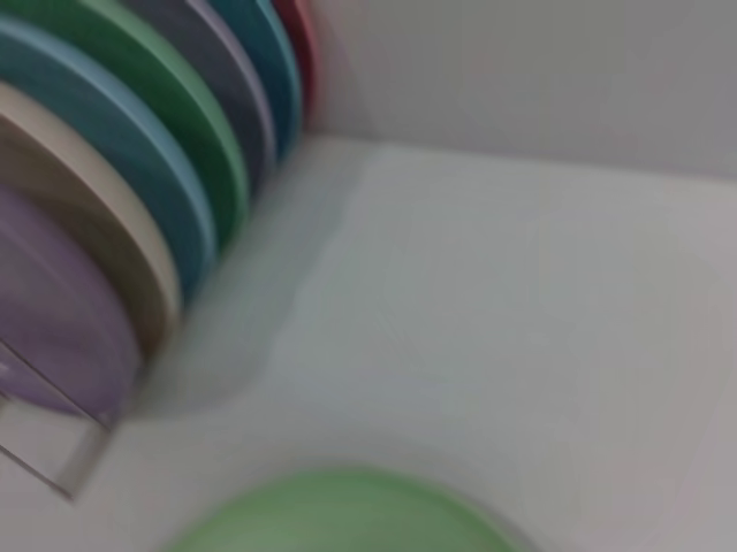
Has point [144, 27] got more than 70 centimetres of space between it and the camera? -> No.
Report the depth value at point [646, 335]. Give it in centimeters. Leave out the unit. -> 35.3
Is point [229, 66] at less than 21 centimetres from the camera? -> No.
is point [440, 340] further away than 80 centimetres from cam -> No.
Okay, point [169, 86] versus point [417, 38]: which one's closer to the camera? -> point [169, 86]
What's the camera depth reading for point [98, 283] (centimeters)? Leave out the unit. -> 28.0
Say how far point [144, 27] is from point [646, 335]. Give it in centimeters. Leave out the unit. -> 28.0
